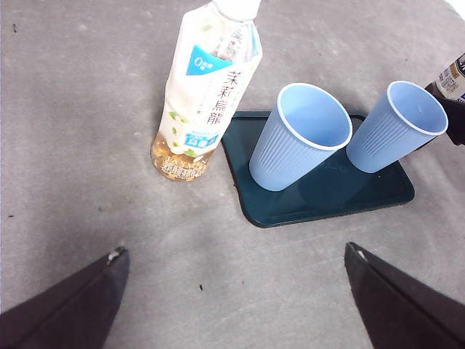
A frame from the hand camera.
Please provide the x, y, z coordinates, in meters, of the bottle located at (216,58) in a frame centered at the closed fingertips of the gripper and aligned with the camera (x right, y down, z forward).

(-0.016, -0.111, 0.106)

